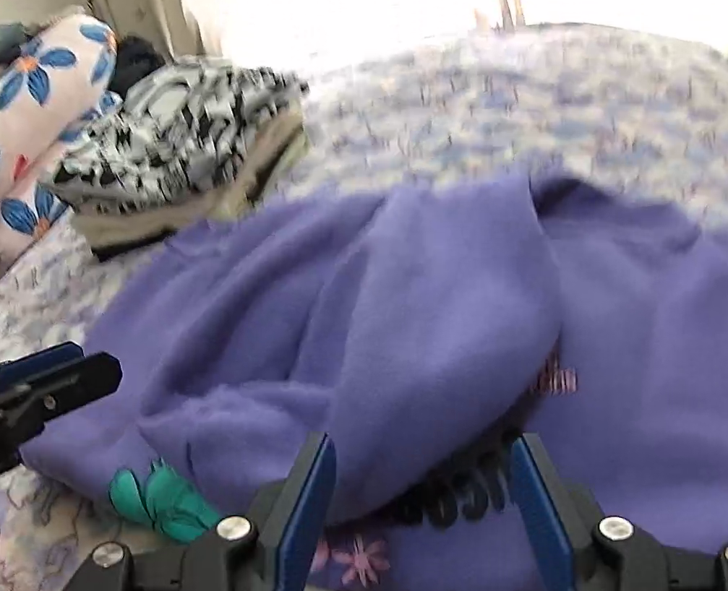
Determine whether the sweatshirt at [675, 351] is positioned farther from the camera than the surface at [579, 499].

Yes

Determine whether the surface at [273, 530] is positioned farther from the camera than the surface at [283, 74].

No

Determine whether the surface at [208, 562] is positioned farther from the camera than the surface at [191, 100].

No

